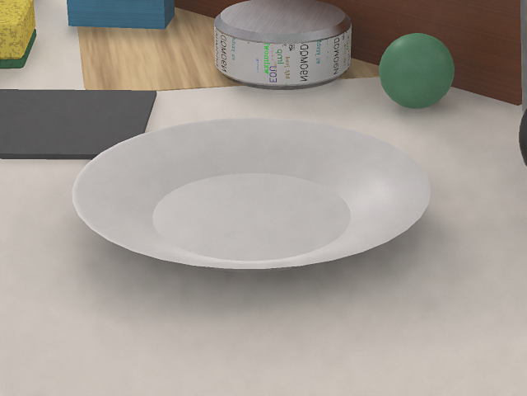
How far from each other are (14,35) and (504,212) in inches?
13.44

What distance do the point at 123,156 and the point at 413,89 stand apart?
177mm

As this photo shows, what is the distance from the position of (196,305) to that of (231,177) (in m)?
0.118

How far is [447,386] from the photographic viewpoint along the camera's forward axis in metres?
0.428

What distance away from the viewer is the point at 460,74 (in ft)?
2.308

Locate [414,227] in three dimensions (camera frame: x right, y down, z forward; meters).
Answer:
(0.070, 0.014, 0.543)

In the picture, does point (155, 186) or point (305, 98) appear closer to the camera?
point (155, 186)

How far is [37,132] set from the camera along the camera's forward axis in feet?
2.104

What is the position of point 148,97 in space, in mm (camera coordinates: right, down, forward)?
(-67, -59, 689)

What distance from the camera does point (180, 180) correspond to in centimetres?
57.8

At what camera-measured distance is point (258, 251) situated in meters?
0.514

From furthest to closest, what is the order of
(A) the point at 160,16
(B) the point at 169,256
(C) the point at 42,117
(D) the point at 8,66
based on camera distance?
(A) the point at 160,16 > (D) the point at 8,66 > (C) the point at 42,117 > (B) the point at 169,256

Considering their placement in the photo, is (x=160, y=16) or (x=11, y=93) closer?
(x=11, y=93)

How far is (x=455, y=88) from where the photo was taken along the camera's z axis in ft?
2.329

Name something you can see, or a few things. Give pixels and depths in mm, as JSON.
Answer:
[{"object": "ball", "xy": [417, 70], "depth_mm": 653}, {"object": "can", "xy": [282, 44], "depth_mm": 690}]

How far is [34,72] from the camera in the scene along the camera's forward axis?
2.428ft

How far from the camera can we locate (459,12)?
0.690 meters

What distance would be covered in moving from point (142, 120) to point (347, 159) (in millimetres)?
134
